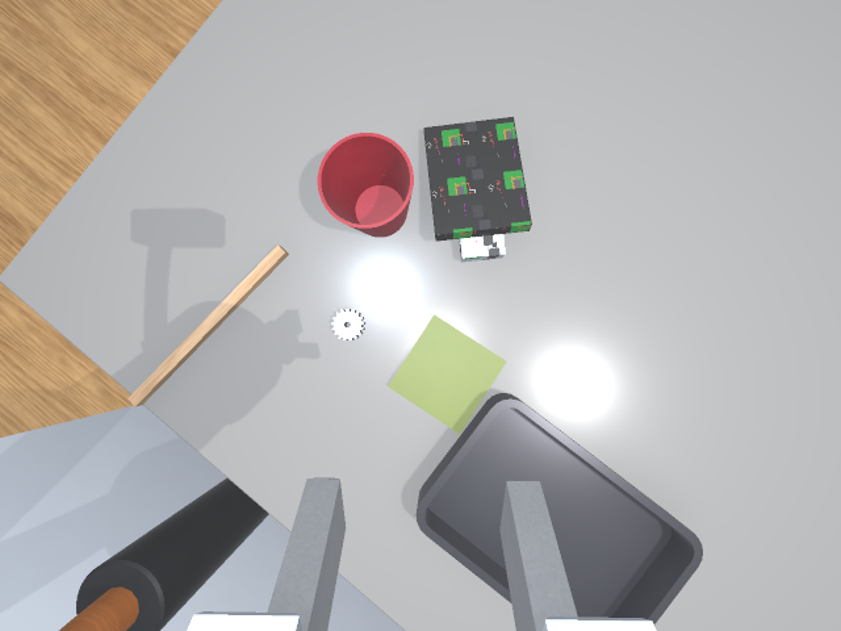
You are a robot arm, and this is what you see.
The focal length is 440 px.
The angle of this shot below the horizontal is 87°.
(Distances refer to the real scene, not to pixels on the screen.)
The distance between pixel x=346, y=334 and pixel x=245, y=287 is 0.114 m.
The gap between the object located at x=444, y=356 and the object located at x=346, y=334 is 0.050 m.
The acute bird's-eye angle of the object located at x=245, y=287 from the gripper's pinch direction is 46°.
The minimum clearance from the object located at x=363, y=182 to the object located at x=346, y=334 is 0.075 m.
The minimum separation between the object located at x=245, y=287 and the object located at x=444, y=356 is 0.160 m.
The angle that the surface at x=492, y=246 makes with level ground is 0°.
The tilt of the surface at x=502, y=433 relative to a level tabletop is 0°.
